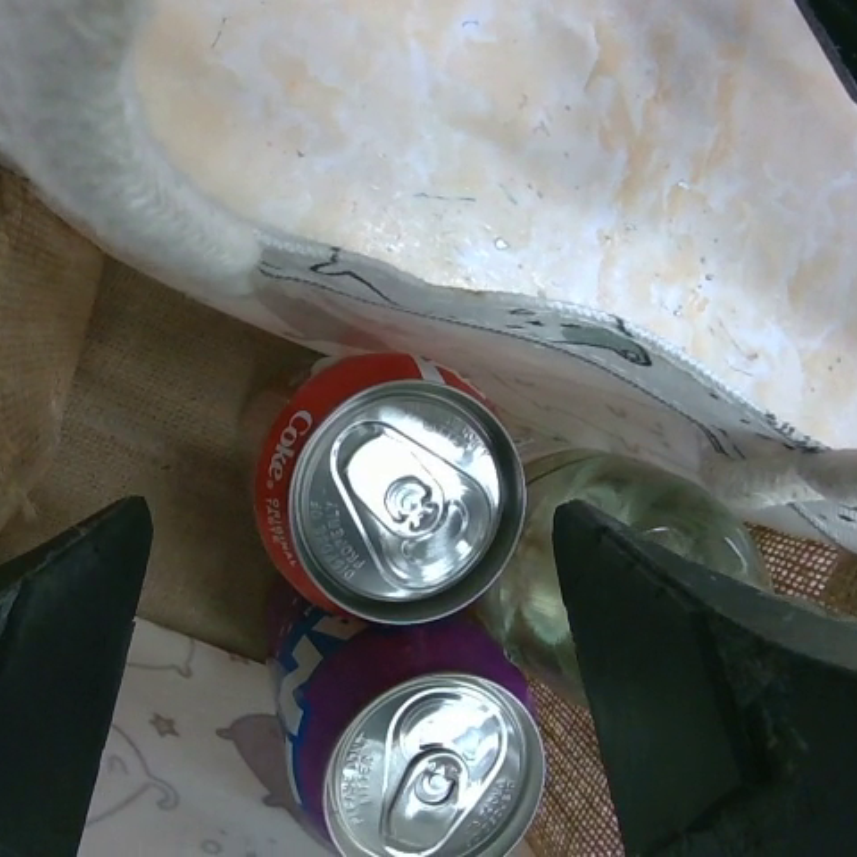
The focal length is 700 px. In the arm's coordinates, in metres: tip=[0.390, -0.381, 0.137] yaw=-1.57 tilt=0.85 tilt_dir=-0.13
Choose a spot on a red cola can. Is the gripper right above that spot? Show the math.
Red cola can: at (388, 468)
Where the gripper would land: (352, 518)
Error right in the picture ≈ 0.008 m
Error up in the picture ≈ 0.010 m
Picture right, in the arm's axes = (cos(yaw), sin(yaw)) = (cos(-1.57), sin(-1.57)) = (0.001, -1.000)
Picture up, in the arm's axes = (-sin(yaw), cos(yaw)) = (1.000, 0.001)
Move = error right × picture right + error up × picture up = 0.008 × (0.001, -1.000) + 0.010 × (1.000, 0.001) = (0.010, -0.008) m
Target = tip + move = (0.390, -0.381) + (0.010, -0.008) = (0.400, -0.389) m
Distance to move = √(0.010² + (-0.008)²) = 0.013 m
Lined up (within 0.02 m)? 0.013 < 0.02, so yes
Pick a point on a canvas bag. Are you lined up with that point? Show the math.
Canvas bag: at (83, 388)
Where the gripper would land: (352, 518)
Error right in the picture ≈ -0.080 m
Error up in the picture ≈ 0.031 m
Picture right, in the arm's axes = (cos(yaw), sin(yaw)) = (cos(-1.57), sin(-1.57)) = (0.001, -1.000)
Picture up, in the arm's axes = (-sin(yaw), cos(yaw)) = (1.000, 0.001)
Move = error right × picture right + error up × picture up = -0.080 × (0.001, -1.000) + 0.031 × (1.000, 0.001) = (0.031, 0.080) m
Target = tip + move = (0.390, -0.381) + (0.031, 0.080) = (0.421, -0.301) m
Distance to move = √(0.031² + 0.080²) = 0.086 m
Lined up (within 0.02 m)? 0.086 ≥ 0.02, so no
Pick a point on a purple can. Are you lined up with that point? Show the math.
Purple can: at (416, 757)
Where the gripper would land: (352, 518)
Error right in the picture ≈ 0.015 m
Error up in the picture ≈ -0.057 m
Picture right, in the arm's axes = (cos(yaw), sin(yaw)) = (cos(-1.57), sin(-1.57)) = (0.001, -1.000)
Picture up, in the arm's axes = (-sin(yaw), cos(yaw)) = (1.000, 0.001)
Move = error right × picture right + error up × picture up = 0.015 × (0.001, -1.000) + (-0.057) × (1.000, 0.001) = (-0.057, -0.015) m
Target = tip + move = (0.390, -0.381) + (-0.057, -0.015) = (0.333, -0.396) m
Distance to move = √((-0.057)² + (-0.015)²) = 0.059 m
Lined up (within 0.02 m)? 0.059 ≥ 0.02, so no
